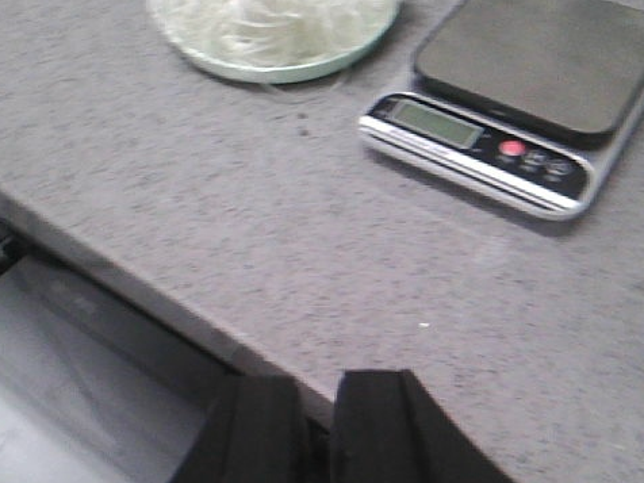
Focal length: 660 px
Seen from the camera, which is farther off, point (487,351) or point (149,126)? point (149,126)
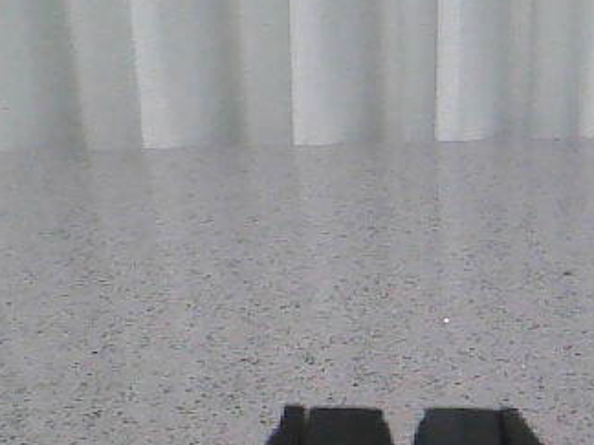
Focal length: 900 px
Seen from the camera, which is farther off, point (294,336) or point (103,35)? point (103,35)
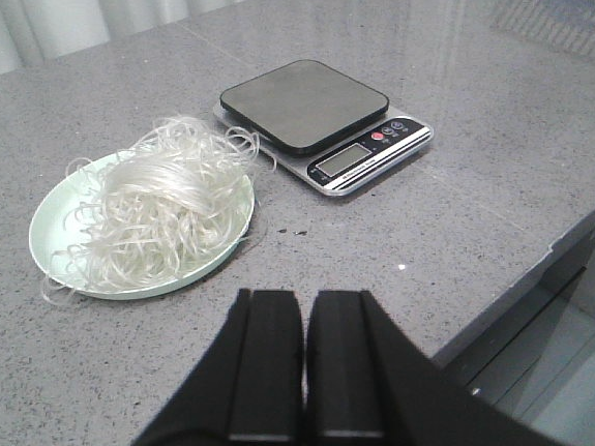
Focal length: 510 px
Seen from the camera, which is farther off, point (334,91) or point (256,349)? point (334,91)
